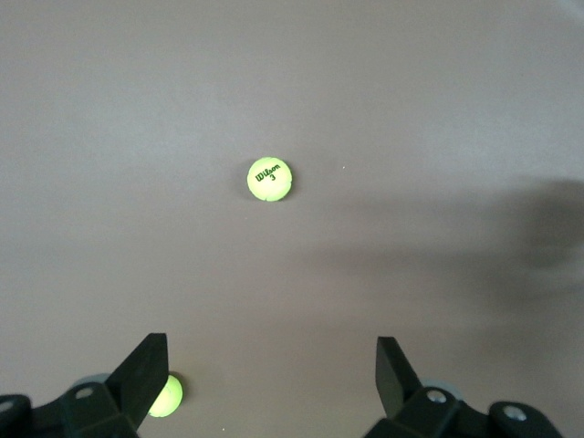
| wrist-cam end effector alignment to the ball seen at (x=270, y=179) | 0.027 m to the left and 0.095 m up |
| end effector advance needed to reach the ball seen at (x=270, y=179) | 0.374 m |
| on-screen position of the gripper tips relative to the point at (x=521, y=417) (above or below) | above |
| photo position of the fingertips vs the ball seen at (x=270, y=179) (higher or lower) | lower |
